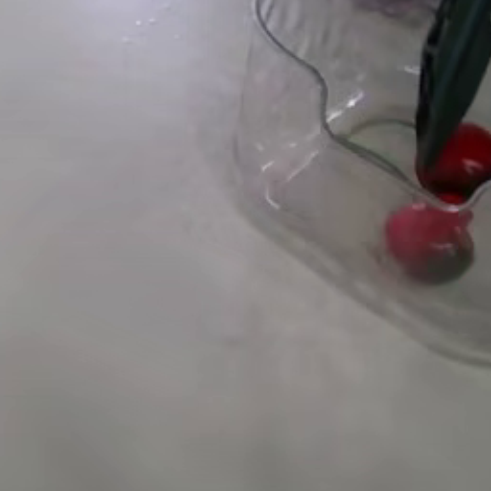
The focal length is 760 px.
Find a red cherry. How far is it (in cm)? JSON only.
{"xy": [426, 238], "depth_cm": 25.8}
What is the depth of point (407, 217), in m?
0.267
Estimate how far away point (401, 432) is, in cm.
22.7
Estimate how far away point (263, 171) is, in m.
0.298
